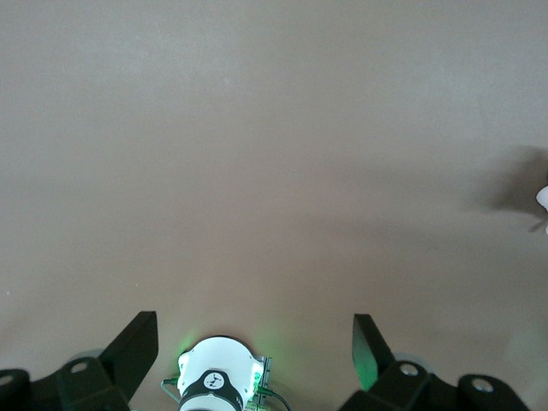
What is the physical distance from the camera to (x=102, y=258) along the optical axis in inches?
25.74

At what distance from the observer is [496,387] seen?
95 millimetres

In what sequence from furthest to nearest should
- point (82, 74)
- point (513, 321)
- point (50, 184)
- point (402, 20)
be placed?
point (513, 321) → point (50, 184) → point (82, 74) → point (402, 20)

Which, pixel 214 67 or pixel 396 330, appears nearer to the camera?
pixel 214 67

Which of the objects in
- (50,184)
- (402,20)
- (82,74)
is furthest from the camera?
(50,184)

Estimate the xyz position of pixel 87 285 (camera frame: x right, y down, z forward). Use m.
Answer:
(-0.386, 0.156, 0.674)

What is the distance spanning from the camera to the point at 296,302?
671 millimetres

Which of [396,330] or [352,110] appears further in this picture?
[396,330]

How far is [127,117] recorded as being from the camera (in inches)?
22.43

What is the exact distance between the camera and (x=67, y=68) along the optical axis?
54.8 cm

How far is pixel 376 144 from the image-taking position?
572 mm

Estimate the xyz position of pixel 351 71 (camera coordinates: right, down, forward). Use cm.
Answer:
(12.2, -22.4, 53.7)

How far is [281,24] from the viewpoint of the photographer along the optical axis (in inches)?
20.43

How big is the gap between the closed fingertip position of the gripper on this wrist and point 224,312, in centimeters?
54.8

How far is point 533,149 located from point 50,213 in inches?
34.84

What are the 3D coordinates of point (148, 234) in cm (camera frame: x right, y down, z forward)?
(-24.6, 4.8, 63.5)

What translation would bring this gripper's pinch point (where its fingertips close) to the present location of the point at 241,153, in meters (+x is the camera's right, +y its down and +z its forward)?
(-0.052, -0.160, 0.419)

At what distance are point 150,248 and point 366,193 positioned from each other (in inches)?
16.70

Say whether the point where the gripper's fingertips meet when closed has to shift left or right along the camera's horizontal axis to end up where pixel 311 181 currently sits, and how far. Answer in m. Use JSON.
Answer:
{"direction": "right", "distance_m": 0.072}

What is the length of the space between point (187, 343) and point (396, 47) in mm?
691

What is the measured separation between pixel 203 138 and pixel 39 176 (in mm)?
318

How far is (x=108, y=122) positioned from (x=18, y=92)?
0.515 ft

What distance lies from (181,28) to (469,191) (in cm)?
56.4

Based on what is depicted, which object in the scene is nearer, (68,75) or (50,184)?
(68,75)

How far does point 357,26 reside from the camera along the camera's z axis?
0.52 metres

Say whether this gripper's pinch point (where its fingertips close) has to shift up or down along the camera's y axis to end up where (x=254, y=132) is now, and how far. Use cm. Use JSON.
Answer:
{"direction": "up", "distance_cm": 19.4}

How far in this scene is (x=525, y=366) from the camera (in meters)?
0.70
